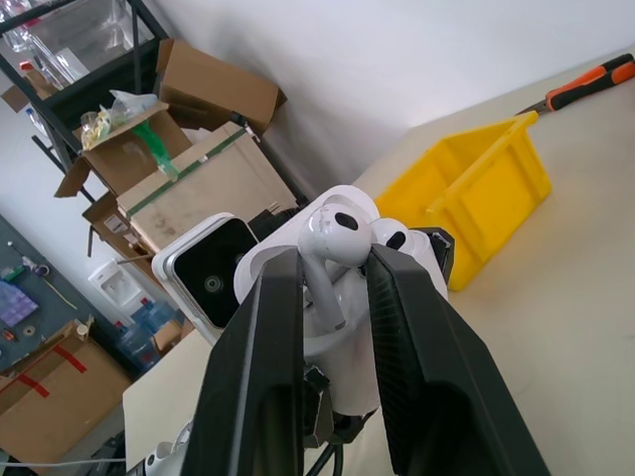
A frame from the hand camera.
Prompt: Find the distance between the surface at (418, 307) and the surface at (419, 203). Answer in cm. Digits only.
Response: 38.8

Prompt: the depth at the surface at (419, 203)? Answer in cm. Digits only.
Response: 44.2

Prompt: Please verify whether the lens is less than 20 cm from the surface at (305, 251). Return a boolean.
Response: True

